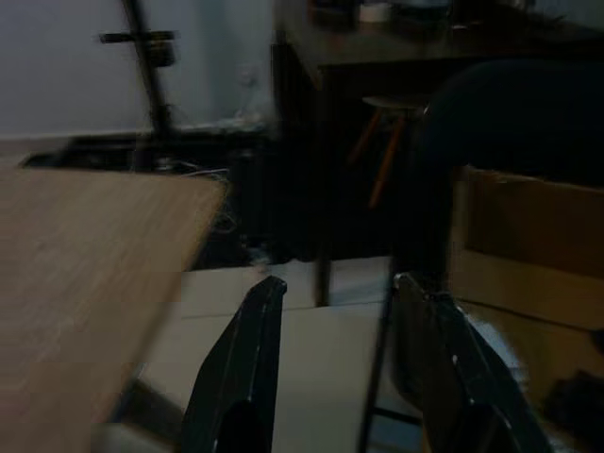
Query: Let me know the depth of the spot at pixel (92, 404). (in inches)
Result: 7.3 in
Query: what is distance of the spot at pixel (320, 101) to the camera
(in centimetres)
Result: 77.5 cm
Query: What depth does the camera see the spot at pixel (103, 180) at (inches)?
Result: 13.3 in
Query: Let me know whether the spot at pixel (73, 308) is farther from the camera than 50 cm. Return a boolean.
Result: False
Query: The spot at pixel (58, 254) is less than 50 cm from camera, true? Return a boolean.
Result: True
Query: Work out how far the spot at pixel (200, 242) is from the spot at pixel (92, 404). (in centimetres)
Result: 12.2 cm
